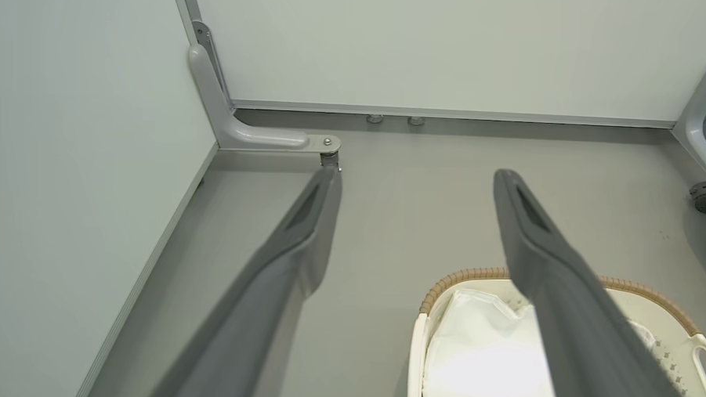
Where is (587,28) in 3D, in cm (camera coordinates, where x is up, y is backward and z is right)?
(29.2, -58.5, 40.3)

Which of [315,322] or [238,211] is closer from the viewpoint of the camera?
[315,322]

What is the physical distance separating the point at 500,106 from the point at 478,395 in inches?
20.49

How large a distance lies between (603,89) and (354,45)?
48.6 centimetres

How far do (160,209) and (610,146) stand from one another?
2.805ft

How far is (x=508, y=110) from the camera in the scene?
2.367 ft

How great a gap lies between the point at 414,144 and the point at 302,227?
72.1 cm

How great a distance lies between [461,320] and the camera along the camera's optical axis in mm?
425

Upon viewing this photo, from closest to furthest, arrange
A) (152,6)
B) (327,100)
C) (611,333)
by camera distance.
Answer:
(611,333)
(152,6)
(327,100)

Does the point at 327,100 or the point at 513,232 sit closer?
the point at 513,232

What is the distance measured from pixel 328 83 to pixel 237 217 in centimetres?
28.9

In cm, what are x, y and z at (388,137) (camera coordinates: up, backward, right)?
(13.0, -80.4, 7.6)

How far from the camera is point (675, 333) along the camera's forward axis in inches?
14.45

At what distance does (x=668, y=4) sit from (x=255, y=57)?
28.36 inches

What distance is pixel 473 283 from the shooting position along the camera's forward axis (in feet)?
1.37

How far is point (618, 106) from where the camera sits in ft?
2.25

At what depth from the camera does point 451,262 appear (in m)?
0.59

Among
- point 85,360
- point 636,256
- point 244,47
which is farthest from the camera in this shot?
point 244,47

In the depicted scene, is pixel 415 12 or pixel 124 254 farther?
pixel 415 12

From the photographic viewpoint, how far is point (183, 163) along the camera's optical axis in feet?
1.92

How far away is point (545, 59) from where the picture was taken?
634 millimetres

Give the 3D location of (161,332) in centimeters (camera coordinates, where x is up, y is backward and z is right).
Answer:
(-17.5, -55.4, -24.8)

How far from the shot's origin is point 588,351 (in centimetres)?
5.8
